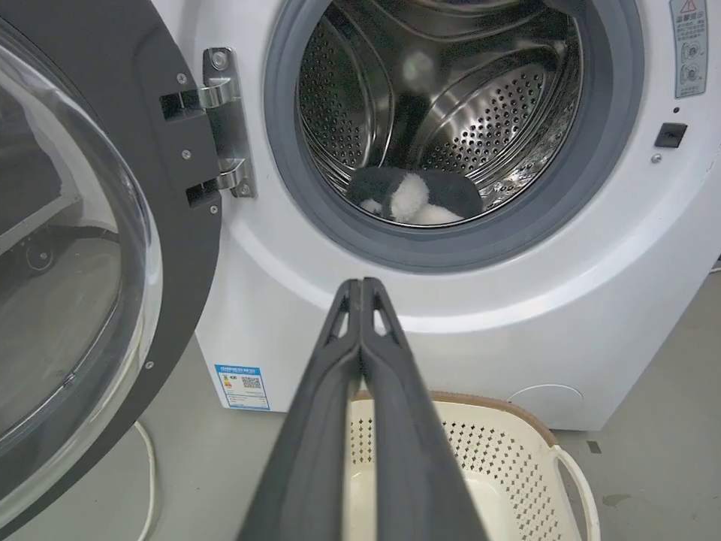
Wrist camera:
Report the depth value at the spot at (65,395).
0.306 meters

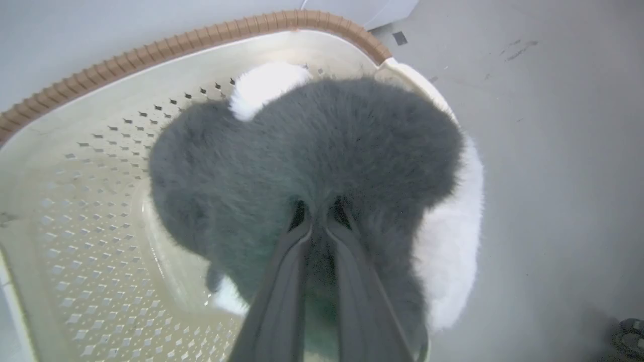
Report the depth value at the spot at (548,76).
0.405 meters

